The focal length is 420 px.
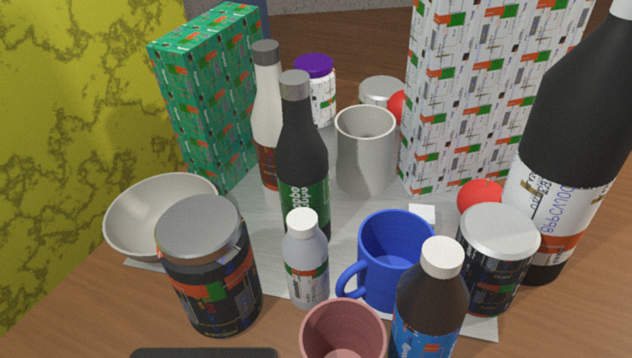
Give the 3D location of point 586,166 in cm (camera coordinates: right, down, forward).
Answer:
(23.3, -1.1, 36.0)

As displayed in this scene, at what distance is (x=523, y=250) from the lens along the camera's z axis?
1.260 ft

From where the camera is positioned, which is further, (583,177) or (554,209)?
(554,209)

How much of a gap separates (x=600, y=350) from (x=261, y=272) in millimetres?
371

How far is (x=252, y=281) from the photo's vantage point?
1.398 feet

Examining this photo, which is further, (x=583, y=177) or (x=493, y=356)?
(x=493, y=356)

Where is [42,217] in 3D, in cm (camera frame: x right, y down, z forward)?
(-49.6, 7.0, 75.8)

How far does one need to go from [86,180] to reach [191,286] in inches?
22.31

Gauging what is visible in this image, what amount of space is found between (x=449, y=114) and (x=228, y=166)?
1.006 feet

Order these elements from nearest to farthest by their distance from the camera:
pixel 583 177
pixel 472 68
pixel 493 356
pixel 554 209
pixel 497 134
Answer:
pixel 583 177 < pixel 554 209 < pixel 493 356 < pixel 472 68 < pixel 497 134

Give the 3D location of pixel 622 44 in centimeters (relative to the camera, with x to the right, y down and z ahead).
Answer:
(22.9, -10.0, 31.3)

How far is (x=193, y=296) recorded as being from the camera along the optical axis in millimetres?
392

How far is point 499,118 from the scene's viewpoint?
0.531 metres

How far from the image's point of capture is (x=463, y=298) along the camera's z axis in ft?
1.065

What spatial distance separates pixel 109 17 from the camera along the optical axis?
77.5 centimetres

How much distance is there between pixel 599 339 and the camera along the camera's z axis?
0.433m

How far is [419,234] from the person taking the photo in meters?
0.465

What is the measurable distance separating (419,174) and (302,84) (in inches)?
9.51

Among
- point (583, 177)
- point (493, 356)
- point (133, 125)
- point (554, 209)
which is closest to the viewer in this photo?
point (583, 177)

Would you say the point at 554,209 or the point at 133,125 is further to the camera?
the point at 133,125

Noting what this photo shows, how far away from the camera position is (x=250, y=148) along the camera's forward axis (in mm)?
636

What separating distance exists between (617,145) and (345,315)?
0.912ft

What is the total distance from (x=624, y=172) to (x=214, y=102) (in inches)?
23.37
